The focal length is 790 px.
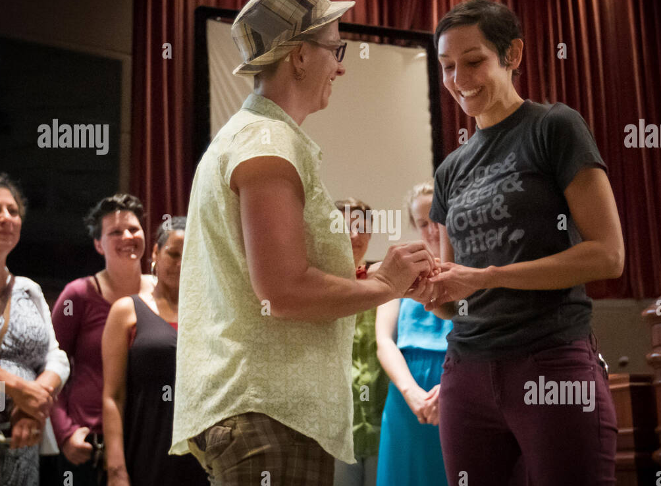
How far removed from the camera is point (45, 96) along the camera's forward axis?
3408mm

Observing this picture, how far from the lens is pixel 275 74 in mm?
1219

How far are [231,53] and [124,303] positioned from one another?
177 centimetres

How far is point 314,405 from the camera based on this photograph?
106 cm

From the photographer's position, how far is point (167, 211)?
3.51m

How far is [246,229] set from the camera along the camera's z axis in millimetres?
1058

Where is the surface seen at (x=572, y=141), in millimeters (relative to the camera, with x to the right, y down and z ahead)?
(403, -168, 1293)

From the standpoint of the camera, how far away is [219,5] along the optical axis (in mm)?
3830

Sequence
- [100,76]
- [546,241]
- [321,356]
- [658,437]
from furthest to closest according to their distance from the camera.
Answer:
1. [100,76]
2. [658,437]
3. [546,241]
4. [321,356]

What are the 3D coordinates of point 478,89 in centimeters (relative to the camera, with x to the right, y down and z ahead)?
(28, -29, 146)

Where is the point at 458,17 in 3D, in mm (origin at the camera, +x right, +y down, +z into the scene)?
(242, -425, 1477)

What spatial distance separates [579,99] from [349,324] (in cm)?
326

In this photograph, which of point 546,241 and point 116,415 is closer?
point 546,241

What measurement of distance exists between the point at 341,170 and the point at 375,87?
18.6 inches

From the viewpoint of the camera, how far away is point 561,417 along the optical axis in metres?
1.19

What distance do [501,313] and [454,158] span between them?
0.36 m

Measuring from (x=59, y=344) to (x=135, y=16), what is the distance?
1.88 meters

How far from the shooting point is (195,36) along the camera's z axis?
368 centimetres

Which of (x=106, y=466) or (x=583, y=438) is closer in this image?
(x=583, y=438)

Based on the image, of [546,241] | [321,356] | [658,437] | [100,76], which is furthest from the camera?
[100,76]

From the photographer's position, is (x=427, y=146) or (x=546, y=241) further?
(x=427, y=146)

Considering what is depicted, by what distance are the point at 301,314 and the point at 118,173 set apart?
8.57ft

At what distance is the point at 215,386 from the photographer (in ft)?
3.50
